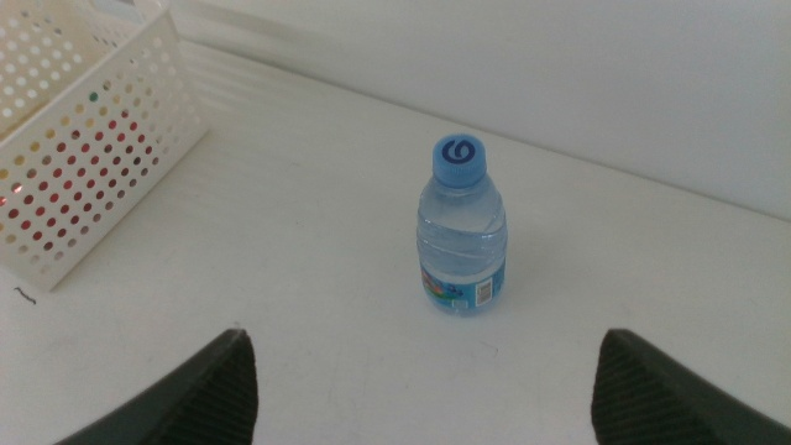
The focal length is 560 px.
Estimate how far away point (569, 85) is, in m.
0.482
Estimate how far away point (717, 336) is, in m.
0.411
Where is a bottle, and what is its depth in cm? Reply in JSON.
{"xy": [464, 231], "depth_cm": 35.3}
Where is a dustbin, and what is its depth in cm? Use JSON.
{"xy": [85, 136], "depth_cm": 46.5}
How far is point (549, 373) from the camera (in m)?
0.407
